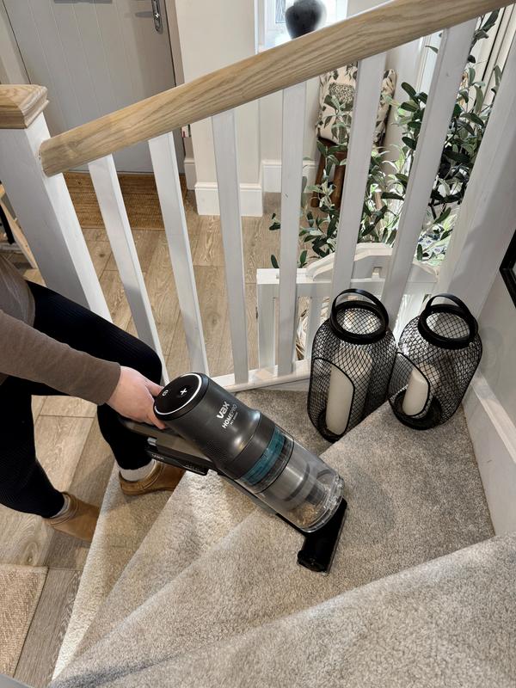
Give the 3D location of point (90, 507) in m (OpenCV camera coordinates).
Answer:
(-0.52, 0.50, 1.45)

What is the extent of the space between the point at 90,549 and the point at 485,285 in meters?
1.27

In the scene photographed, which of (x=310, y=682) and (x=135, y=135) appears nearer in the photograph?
(x=310, y=682)

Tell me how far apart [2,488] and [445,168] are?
136 cm

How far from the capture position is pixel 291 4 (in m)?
2.31

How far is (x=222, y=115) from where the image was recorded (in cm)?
88

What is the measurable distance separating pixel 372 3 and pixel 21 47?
6.78 ft

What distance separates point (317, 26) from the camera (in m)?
2.32

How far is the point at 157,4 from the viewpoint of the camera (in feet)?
8.49

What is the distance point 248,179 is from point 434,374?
2.03 m

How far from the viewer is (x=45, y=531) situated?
1.52m

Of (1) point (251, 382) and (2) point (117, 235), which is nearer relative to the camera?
(2) point (117, 235)

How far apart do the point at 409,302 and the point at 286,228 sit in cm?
53

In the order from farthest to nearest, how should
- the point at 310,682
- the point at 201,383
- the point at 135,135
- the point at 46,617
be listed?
the point at 46,617 > the point at 135,135 > the point at 201,383 > the point at 310,682

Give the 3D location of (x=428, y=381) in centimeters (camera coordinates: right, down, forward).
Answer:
(40, 9, 109)

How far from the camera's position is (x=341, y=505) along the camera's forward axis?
0.99 meters

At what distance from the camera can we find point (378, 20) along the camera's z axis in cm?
75

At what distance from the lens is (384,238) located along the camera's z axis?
1.54 m

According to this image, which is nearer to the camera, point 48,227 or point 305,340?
point 48,227

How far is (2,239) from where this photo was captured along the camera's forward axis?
262 cm

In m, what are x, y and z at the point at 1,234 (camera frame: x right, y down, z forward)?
(-1.44, -0.62, 2.64)

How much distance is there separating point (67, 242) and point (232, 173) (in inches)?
16.8

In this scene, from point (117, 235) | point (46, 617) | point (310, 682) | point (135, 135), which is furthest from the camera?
point (46, 617)
